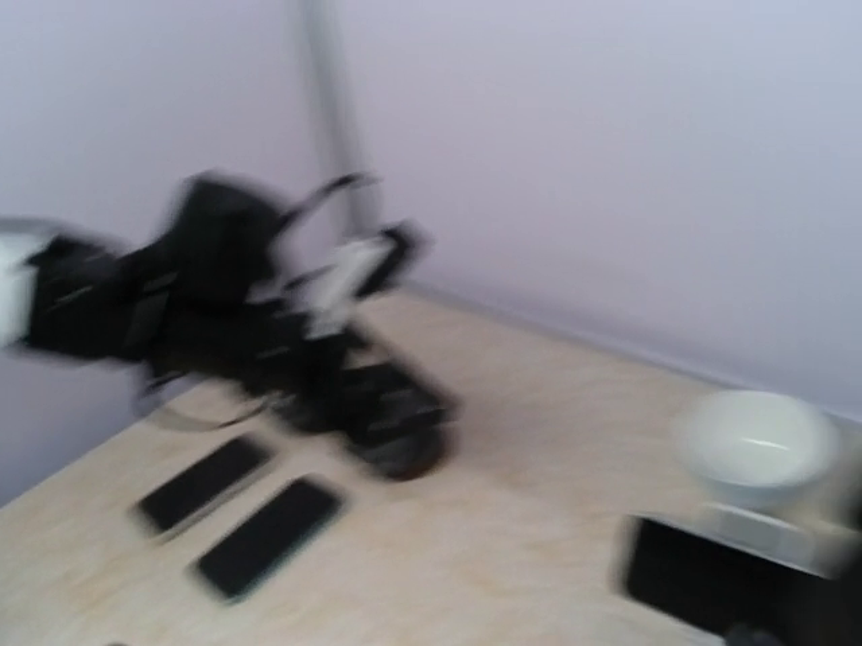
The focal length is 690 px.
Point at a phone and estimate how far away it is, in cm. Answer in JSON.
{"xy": [249, 552], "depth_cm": 58.9}
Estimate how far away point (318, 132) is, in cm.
96.3
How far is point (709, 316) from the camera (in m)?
0.692
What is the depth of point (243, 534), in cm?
60.8
